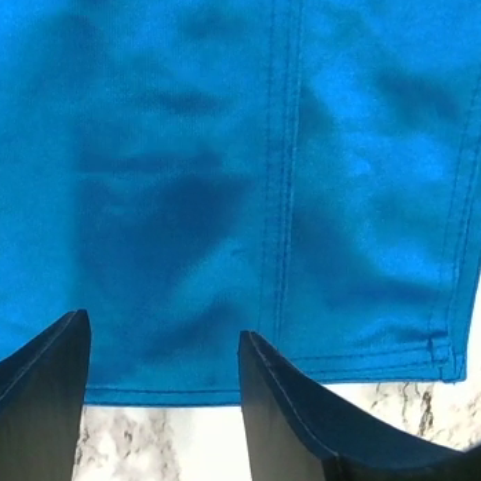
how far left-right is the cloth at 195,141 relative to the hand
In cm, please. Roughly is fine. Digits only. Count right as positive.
+1
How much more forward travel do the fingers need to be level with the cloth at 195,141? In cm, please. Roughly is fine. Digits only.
5
